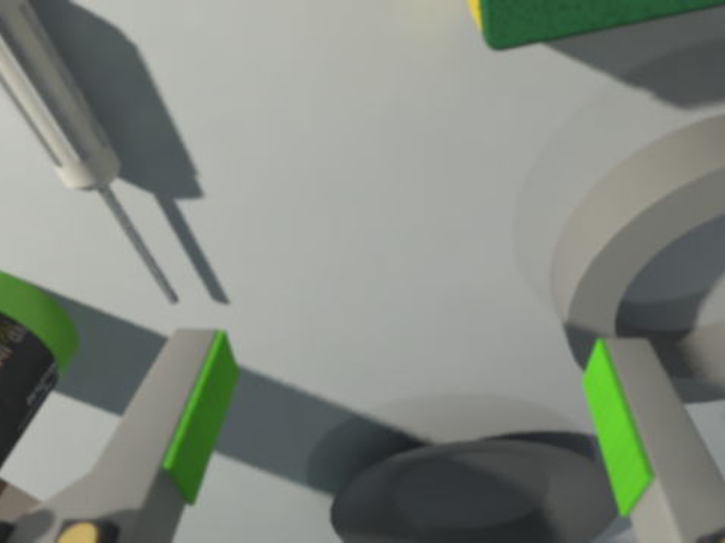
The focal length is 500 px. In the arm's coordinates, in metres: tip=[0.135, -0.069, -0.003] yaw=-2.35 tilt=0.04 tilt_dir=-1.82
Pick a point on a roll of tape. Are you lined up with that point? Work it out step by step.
Roll of tape: pixel (715, 184)
Spot straight below the gripper: (407, 177)
Gap right in the picture: about 0.079 m
Gap up in the picture: about 0.012 m
Picture right, in the arm's axes = (cos(yaw), sin(yaw)) = (cos(-2.35), sin(-2.35)) = (-0.703, -0.711)
Picture up, in the arm's axes = (-sin(yaw), cos(yaw)) = (0.711, -0.703)
Move = gap right * picture right + gap up * picture up = 0.079 * (-0.703, -0.711) + 0.012 * (0.711, -0.703) = (-0.047, -0.065) m
New position = tip + move = (0.135, -0.069) + (-0.047, -0.065) = (0.088, -0.134) m
Distance to move = sqrt((-0.047)^2 + (-0.065)^2) = 0.080 m
Lined up (within 0.02 m)? 0.080 >= 0.02, so no
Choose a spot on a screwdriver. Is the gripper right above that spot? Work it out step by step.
Screwdriver: pixel (47, 104)
Spot straight below the gripper: (407, 177)
Gap right in the picture: about -0.089 m
Gap up in the picture: about 0.027 m
Picture right, in the arm's axes = (cos(yaw), sin(yaw)) = (cos(-2.35), sin(-2.35)) = (-0.703, -0.711)
Picture up, in the arm's axes = (-sin(yaw), cos(yaw)) = (0.711, -0.703)
Move = gap right * picture right + gap up * picture up = -0.089 * (-0.703, -0.711) + 0.027 * (0.711, -0.703) = (0.082, 0.044) m
New position = tip + move = (0.135, -0.069) + (0.082, 0.044) = (0.217, -0.025) m
Distance to move = sqrt(0.082^2 + 0.044^2) = 0.093 m
Lined up (within 0.02 m)? 0.093 >= 0.02, so no
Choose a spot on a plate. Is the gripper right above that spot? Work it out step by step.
Plate: pixel (478, 496)
Spot straight below the gripper: (407, 177)
Gap right in the picture: about 0.041 m
Gap up in the picture: about -0.196 m
Picture right, in the arm's axes = (cos(yaw), sin(yaw)) = (cos(-2.35), sin(-2.35)) = (-0.703, -0.711)
Picture up, in the arm's axes = (-sin(yaw), cos(yaw)) = (0.711, -0.703)
Move = gap right * picture right + gap up * picture up = 0.041 * (-0.703, -0.711) + (-0.196) * (0.711, -0.703) = (-0.168, 0.109) m
New position = tip + move = (0.135, -0.069) + (-0.168, 0.109) = (-0.033, 0.040) m
Distance to move = sqrt((-0.168)^2 + 0.109^2) = 0.200 m
Lined up (within 0.02 m)? 0.200 >= 0.02, so no
